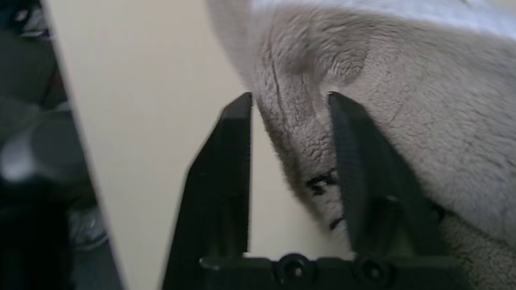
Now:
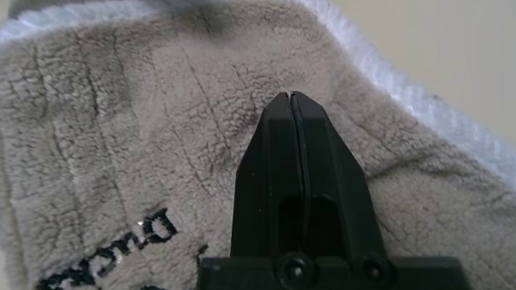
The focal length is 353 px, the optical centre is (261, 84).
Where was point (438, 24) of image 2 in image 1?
out of view
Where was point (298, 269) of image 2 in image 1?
on the gripper
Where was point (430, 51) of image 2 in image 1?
out of view
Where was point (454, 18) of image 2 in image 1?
out of view
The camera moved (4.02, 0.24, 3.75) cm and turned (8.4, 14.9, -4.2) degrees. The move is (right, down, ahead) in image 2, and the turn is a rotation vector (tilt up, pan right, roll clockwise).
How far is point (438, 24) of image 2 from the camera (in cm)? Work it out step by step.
Same point in image 1: out of view, so can't triangulate
Depth: about 18.0 cm
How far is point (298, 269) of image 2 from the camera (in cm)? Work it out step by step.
Same point in image 1: it moves with the camera, so can't triangulate
Depth: about 6.1 cm
